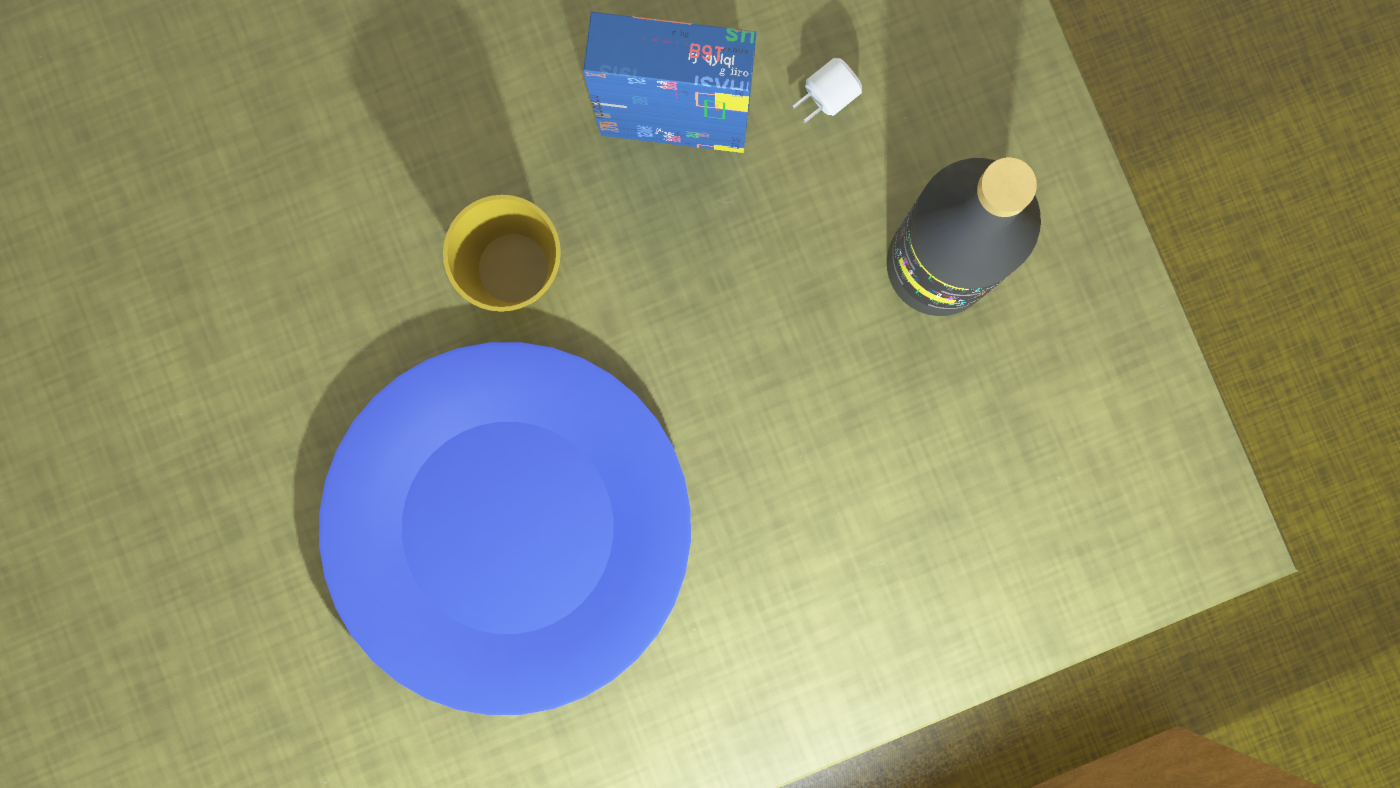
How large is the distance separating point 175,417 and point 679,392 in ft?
1.168

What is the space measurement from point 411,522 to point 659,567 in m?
0.177

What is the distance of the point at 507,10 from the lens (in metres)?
1.324

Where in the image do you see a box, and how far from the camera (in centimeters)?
[669,81], 113.0 centimeters

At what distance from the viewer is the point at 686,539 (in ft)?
4.189

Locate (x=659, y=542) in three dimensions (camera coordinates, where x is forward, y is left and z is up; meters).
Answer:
(1.283, 0.028, -0.103)

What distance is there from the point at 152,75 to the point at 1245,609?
4.121 ft

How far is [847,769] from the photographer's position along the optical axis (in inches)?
77.20

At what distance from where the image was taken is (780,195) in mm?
1314

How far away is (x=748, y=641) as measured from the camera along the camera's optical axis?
129.2 cm

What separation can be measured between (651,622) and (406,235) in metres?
0.324

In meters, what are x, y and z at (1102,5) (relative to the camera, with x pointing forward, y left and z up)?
(2.019, -0.440, 0.424)

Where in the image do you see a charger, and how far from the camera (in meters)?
[832,88], 1.292 meters

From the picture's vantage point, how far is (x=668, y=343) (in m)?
1.307

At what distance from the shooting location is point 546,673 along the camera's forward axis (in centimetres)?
127.7

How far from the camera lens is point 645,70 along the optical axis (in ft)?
3.706
